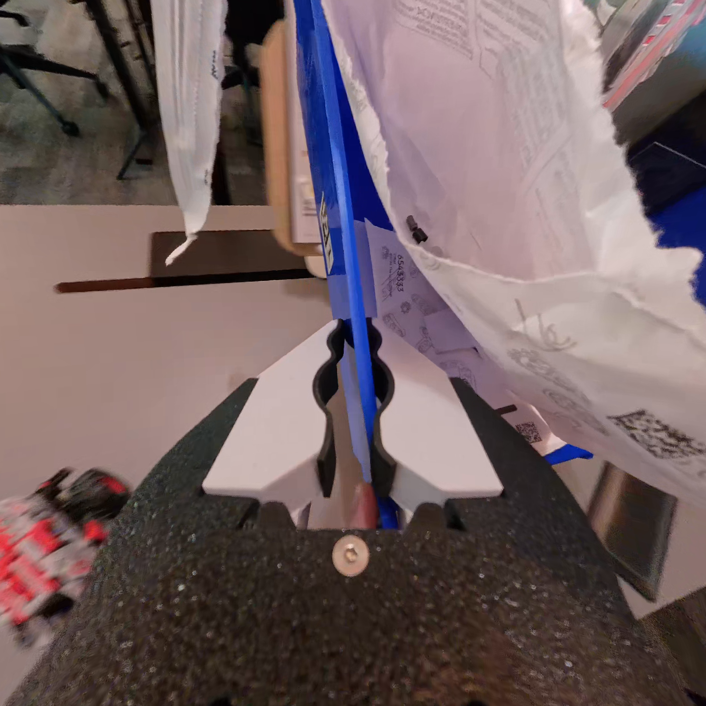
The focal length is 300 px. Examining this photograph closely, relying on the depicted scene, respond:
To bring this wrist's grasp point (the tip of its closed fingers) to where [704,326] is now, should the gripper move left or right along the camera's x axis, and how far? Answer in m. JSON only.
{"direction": "right", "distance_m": 0.065}

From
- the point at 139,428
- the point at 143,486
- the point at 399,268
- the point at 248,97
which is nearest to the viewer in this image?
the point at 143,486

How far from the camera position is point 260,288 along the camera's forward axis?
49.4 cm

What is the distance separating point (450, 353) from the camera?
0.629ft

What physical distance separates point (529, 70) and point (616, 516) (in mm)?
581

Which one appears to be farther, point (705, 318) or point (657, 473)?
point (657, 473)

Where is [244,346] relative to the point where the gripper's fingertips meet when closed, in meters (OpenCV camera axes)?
(-0.163, 0.005, 0.292)

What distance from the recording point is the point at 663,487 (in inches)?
3.40

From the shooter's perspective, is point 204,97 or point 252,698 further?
point 204,97

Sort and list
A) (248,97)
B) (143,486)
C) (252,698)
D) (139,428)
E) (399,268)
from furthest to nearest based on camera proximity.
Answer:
(248,97), (139,428), (399,268), (143,486), (252,698)

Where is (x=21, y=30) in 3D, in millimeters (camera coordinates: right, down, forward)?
(-2018, -1965, 1804)

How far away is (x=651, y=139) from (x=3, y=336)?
0.667m

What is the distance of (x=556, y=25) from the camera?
6.0cm

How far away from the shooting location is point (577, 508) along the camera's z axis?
0.200ft

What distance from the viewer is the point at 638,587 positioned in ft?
1.294

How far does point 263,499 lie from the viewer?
63 millimetres

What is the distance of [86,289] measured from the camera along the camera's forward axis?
438mm

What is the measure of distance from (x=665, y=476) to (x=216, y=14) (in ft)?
0.606

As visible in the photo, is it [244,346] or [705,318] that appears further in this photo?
[244,346]

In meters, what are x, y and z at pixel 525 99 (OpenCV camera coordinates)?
(0.042, -0.062, 0.072)

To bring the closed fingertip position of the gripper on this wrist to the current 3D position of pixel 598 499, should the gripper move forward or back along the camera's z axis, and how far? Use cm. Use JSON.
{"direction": "forward", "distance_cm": 28.6}

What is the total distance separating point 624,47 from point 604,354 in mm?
184

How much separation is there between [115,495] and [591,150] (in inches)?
16.97

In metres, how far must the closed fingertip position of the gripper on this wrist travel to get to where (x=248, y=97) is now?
2.401

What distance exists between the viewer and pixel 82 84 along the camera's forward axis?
168.7 cm

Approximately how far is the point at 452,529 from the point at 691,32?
0.240 m

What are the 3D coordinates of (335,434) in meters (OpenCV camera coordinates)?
(-0.024, 0.114, 0.414)
